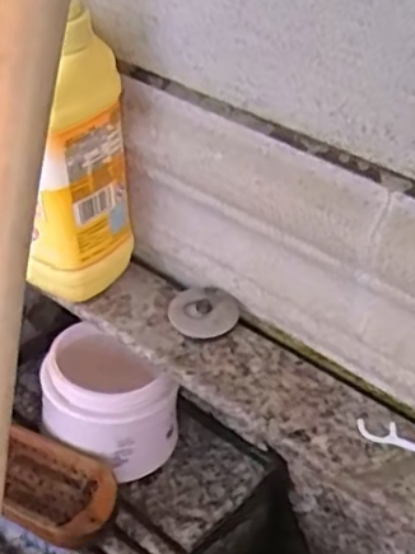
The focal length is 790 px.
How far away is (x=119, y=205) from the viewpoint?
1.675 feet

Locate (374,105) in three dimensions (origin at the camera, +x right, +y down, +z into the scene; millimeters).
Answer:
(80, -82, 385)

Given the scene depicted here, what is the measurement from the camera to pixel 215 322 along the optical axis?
52.1 cm

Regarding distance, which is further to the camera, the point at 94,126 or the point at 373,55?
the point at 94,126

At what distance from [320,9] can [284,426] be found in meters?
0.234

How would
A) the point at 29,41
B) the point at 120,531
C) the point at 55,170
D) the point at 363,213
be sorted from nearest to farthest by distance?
1. the point at 29,41
2. the point at 363,213
3. the point at 55,170
4. the point at 120,531

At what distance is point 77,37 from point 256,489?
33.5cm

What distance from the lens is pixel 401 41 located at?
35.6 cm

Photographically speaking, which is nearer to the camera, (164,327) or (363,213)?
(363,213)

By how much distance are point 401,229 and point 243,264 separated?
12.9 cm

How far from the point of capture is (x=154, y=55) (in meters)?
0.464

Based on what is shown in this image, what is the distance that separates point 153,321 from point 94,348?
2.33 inches

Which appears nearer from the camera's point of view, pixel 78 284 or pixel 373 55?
pixel 373 55

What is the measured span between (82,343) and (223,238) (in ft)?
0.459

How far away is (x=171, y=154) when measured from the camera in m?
0.482

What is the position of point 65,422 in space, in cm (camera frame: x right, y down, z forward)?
(-9.7, 9.9, 53.6)

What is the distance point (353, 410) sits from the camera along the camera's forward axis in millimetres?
480

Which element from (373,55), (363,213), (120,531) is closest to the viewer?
(373,55)

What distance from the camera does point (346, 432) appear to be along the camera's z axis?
0.470 m

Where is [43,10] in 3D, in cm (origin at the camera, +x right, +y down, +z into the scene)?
(-4.9, -8.0, 23.6)

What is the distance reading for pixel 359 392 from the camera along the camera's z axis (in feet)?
1.620

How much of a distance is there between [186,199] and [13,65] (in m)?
0.269

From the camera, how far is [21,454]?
0.529 metres
